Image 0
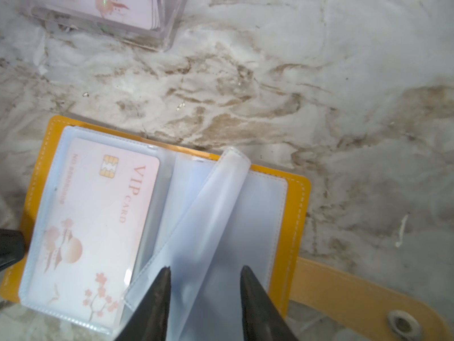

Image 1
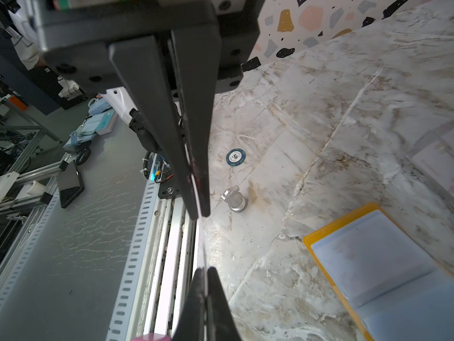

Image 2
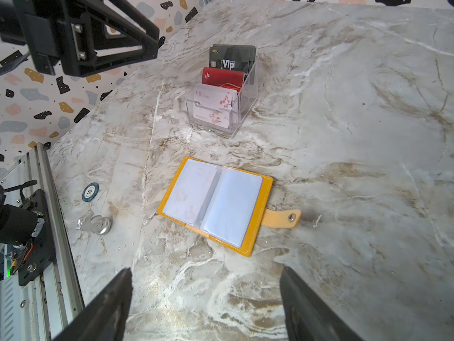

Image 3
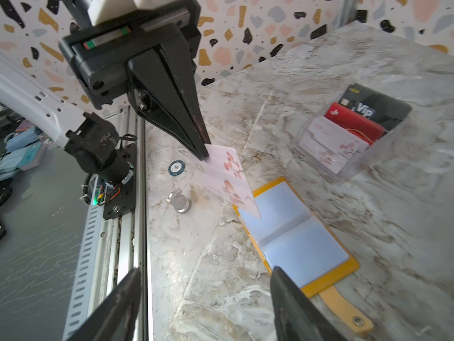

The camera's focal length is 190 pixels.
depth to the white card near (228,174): 14.5 cm
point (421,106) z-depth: 39.4 cm
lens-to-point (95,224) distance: 37.1 cm
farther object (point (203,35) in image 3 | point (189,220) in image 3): point (203,35) in image 3
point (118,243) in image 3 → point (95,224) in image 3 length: 7.4 cm
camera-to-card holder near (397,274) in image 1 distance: 22.6 cm
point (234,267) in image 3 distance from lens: 28.7 cm
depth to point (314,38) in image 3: 68.0 cm
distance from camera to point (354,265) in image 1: 23.9 cm
